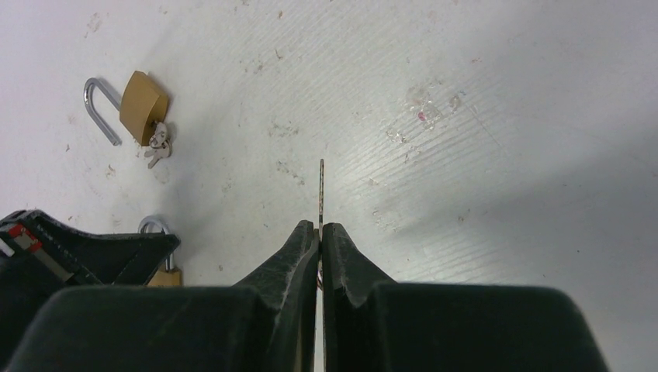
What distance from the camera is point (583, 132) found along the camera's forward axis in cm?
16.8

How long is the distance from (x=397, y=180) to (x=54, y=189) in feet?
1.554

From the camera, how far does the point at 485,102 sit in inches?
7.41

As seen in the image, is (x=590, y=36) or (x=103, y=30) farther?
(x=103, y=30)

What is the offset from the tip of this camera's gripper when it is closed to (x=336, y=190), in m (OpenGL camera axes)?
(0.010, 0.015, -0.092)

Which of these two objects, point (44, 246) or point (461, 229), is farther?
point (44, 246)

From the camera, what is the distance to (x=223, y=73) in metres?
0.280

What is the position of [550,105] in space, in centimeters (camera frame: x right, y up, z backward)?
(11.7, 4.2, -17.4)

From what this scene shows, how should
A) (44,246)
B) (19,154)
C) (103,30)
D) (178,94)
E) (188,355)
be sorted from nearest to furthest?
(188,355) → (44,246) → (178,94) → (103,30) → (19,154)

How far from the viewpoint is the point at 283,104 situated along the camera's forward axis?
0.834 ft

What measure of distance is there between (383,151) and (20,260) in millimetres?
247

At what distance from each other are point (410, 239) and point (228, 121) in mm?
175

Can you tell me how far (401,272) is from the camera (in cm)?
22.4

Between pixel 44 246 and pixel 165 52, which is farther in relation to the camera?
pixel 165 52

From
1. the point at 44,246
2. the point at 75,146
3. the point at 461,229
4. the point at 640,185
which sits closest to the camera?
the point at 640,185

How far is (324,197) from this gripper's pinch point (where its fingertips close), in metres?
0.097

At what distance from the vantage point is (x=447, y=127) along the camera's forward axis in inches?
7.86

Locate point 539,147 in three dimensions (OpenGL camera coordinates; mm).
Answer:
(114, 20, -178)

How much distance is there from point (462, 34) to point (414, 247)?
13.1 centimetres

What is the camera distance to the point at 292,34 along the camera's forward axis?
0.799ft

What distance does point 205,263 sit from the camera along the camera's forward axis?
319 millimetres

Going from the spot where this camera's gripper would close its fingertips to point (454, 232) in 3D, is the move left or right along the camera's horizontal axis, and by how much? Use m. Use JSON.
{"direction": "right", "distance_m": 0.081}

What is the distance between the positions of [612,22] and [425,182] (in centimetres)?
11.8

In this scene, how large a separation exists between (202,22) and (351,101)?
159 mm

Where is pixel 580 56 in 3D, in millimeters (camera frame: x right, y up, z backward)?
(126, 64, -165)

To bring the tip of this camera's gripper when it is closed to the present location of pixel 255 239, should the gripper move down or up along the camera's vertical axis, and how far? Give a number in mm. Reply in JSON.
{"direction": "down", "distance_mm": 27}

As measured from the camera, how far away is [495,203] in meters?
0.192
